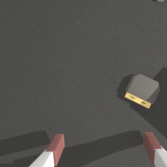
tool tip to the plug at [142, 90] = 6.6 cm
